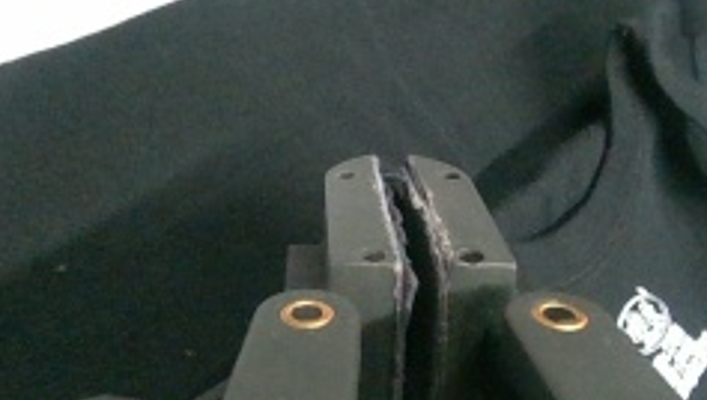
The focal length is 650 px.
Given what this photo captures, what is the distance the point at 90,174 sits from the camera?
12.7cm

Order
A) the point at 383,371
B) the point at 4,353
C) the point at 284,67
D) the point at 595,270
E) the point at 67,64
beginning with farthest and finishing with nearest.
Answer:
the point at 595,270, the point at 284,67, the point at 67,64, the point at 4,353, the point at 383,371

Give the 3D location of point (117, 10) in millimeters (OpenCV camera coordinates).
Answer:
(-56, -45, 150)

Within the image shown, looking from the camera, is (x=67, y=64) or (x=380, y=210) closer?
(x=380, y=210)

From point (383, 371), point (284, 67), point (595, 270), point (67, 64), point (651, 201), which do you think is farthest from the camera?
point (651, 201)

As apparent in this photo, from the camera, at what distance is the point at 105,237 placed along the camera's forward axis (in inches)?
4.87

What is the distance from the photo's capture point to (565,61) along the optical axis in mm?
233

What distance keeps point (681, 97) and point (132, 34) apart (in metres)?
0.178

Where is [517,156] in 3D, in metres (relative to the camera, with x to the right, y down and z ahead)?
(0.049, -0.013, 0.196)

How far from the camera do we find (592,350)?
0.222 ft

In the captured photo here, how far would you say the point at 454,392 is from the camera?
8.5cm

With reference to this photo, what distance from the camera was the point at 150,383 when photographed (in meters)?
0.117

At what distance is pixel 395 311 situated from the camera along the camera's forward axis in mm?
82

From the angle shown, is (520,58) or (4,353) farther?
(520,58)

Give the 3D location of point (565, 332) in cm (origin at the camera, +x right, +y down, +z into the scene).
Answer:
(2.3, 1.4, 7.1)

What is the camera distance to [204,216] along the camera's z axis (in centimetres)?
13.6

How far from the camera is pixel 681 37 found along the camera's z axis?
218 mm

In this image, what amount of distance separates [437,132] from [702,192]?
10.7 centimetres

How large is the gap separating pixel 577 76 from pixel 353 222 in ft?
0.558

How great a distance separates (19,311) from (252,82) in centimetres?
7.4

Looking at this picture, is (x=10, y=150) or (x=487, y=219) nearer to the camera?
(x=487, y=219)

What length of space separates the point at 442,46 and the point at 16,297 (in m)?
0.140

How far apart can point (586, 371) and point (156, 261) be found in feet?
0.287
